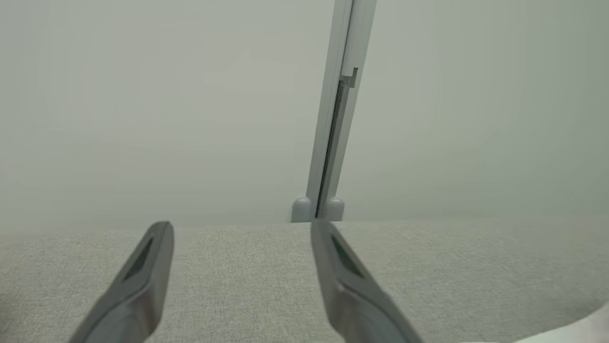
does pixel (x=580, y=255) exceed 30 inches in distance from the camera
(yes/no) Answer: no
Depth of pixel (x=540, y=289) from the viewer? Answer: 13.3 inches
Pixel (x=388, y=193) — depth? Answer: 31.8 inches
Work out how far pixel (x=373, y=187) is from the camera's viewpoint. Answer: 31.2 inches
Pixel (x=542, y=0) nearer to the lens than pixel (x=450, y=261)? (yes/no) Answer: no
